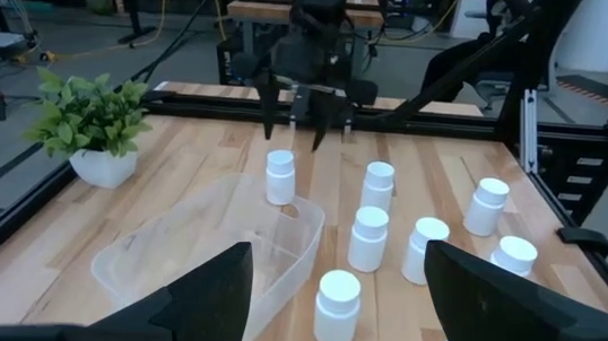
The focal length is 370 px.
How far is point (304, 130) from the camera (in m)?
0.727
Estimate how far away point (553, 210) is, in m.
0.543
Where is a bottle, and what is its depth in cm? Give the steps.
Location: (338, 293)
Endpoints: (316, 308), (359, 310)
Size in the image = √((359 − 316)² + (310 − 308)²) = 43 px
True size ≈ 3.8 cm
Distance = focal length × true size / size in the image = 370 × 3.8 / 43 = 32.7 cm
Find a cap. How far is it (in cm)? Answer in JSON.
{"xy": [514, 254], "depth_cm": 36.1}
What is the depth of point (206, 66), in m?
3.586
